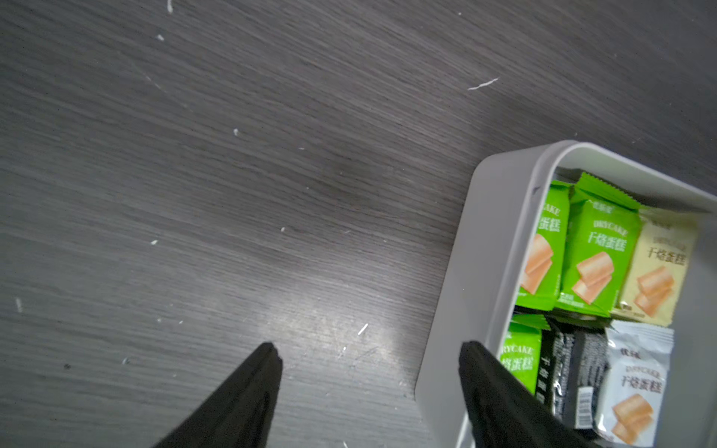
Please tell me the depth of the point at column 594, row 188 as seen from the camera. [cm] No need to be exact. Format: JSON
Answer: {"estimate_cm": 15}
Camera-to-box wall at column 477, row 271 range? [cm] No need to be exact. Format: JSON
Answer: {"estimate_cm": 14}
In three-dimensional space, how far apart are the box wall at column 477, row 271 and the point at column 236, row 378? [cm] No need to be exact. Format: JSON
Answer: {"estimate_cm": 13}
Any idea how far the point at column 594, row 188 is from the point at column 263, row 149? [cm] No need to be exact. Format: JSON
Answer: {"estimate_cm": 20}
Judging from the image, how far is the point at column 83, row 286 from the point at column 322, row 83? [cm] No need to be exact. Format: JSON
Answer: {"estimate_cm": 17}
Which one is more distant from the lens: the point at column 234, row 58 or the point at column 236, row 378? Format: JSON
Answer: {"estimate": "point at column 234, row 58"}
